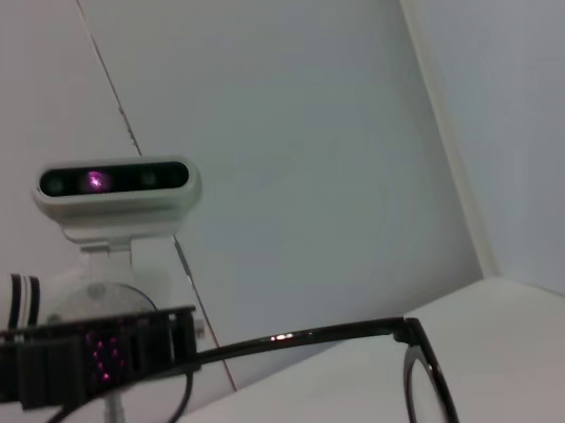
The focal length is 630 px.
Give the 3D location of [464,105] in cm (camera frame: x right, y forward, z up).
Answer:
(20.7, 71.3, 12.1)

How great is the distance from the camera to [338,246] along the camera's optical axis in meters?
0.751

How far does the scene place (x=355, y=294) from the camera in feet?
2.521

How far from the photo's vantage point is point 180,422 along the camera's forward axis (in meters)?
0.752

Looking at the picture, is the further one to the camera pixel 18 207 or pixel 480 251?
pixel 480 251

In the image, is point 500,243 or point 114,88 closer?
point 114,88

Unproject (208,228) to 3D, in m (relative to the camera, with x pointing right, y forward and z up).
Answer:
(-0.082, 0.700, -0.019)

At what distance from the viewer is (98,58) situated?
2.093ft

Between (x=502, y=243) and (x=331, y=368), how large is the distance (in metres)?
0.261

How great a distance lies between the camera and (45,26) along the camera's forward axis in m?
0.621

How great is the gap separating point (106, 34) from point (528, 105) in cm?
42.1

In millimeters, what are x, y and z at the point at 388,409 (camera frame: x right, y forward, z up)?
(107, 641, -200)

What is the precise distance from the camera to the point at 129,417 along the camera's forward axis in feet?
2.328

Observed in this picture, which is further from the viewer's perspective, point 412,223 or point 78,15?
point 412,223

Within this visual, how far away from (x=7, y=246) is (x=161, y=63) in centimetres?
23.9

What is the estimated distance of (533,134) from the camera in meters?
0.628

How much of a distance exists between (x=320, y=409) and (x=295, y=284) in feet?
0.467

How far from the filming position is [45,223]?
657 millimetres

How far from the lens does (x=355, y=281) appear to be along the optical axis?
76.5cm

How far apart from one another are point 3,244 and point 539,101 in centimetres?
54.0

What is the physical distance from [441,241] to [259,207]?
245mm
